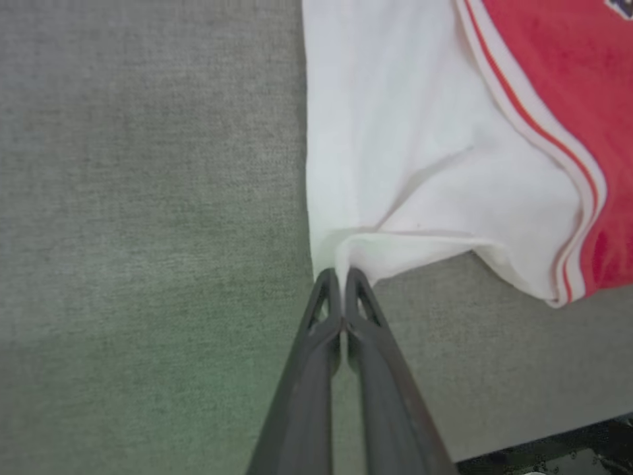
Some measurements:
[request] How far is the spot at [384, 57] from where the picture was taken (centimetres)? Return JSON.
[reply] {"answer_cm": 11.6}
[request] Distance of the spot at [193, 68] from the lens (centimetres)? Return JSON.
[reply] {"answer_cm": 11.6}
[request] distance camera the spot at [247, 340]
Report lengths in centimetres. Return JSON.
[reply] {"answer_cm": 11.7}
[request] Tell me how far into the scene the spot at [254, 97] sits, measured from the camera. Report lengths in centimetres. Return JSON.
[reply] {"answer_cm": 11.8}
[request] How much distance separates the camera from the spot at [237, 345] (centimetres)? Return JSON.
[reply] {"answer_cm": 11.6}
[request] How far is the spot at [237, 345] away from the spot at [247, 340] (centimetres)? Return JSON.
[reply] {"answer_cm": 0.4}
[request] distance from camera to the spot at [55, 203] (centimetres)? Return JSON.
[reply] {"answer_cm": 11.1}
